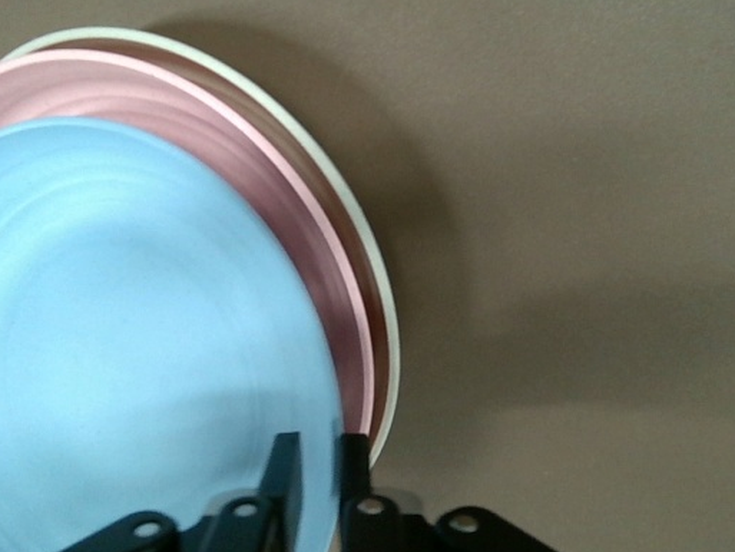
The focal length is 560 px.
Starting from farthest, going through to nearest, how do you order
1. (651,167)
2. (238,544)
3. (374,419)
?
(374,419) → (651,167) → (238,544)

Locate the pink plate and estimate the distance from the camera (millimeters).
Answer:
(179, 96), 167 millimeters

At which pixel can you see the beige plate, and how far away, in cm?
(390,327), 18.6 cm

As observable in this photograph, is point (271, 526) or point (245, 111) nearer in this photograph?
point (271, 526)

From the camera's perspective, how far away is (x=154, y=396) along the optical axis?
7.50 inches

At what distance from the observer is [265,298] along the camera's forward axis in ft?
0.551

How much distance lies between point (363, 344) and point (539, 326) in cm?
6.0

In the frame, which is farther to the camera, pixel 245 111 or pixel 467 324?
pixel 467 324

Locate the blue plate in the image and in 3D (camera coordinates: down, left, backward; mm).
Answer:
(95,347), at (25, 95, -192)

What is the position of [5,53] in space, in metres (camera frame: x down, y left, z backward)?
(-0.091, 0.149, -0.220)

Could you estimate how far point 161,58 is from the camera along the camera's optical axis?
180mm

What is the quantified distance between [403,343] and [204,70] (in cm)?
11.6

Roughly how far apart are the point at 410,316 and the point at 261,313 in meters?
0.056

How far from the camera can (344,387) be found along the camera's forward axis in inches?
6.88

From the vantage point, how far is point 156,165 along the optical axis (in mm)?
162

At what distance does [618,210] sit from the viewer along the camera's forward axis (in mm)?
165

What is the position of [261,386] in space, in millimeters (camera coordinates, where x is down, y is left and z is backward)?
(35, 34, -176)

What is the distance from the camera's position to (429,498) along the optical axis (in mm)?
225

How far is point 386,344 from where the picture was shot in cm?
18.3

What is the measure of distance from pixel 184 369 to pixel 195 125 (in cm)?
8.0
